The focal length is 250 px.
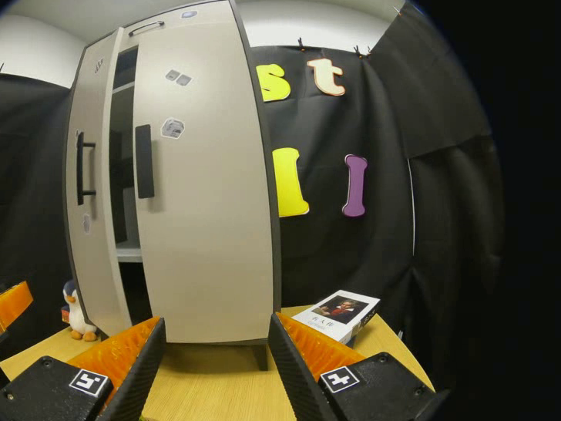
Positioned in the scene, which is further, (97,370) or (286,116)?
(286,116)

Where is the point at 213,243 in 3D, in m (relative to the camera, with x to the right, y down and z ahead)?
(-0.104, 0.058, 0.368)

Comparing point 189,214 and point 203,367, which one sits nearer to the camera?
point 189,214

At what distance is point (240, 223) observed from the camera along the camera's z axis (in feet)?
1.234

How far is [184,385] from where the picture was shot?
1.289 ft

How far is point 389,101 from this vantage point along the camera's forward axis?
1078 mm

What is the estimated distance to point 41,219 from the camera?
74.6cm

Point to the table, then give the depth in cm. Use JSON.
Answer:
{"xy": [224, 406], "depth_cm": 33.9}

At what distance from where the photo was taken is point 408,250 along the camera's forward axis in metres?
1.115

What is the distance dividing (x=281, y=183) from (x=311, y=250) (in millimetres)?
319

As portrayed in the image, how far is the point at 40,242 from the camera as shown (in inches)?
28.40

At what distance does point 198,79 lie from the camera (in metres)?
0.367

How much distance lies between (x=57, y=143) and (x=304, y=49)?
1.383 meters

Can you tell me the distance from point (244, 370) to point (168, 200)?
0.485 meters

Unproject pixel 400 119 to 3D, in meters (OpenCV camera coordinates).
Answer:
(0.653, -0.523, 1.076)

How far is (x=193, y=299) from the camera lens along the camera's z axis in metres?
0.361

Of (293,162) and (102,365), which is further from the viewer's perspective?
(293,162)

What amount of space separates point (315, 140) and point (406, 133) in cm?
55.2
